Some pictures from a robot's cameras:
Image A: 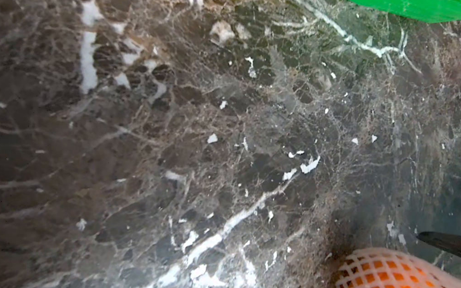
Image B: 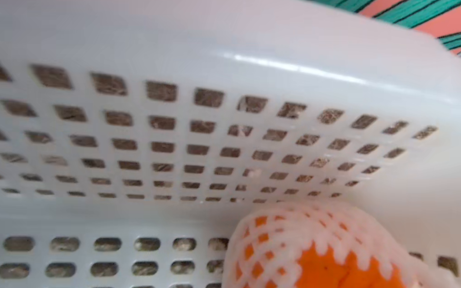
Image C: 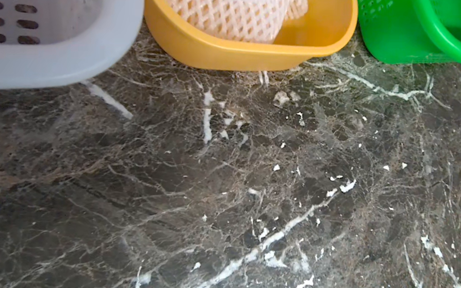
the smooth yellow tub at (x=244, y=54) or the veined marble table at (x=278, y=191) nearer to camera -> smooth yellow tub
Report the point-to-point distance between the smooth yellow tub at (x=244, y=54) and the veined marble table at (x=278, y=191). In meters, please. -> 0.111
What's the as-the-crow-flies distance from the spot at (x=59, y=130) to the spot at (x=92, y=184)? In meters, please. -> 0.037
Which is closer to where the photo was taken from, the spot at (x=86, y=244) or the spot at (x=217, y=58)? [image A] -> spot at (x=86, y=244)
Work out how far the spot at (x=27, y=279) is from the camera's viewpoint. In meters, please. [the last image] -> 0.193
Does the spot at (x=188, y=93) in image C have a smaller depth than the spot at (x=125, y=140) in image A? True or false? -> False.
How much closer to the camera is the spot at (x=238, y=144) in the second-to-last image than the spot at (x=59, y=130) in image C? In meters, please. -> 0.124
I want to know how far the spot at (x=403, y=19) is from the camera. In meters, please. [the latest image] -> 0.241
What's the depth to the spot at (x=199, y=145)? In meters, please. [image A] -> 0.172
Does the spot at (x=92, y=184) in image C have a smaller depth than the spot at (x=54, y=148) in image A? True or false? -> False.
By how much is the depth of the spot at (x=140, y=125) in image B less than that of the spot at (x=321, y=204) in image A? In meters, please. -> 0.134
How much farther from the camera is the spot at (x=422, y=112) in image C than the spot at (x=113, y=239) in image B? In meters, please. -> 0.192
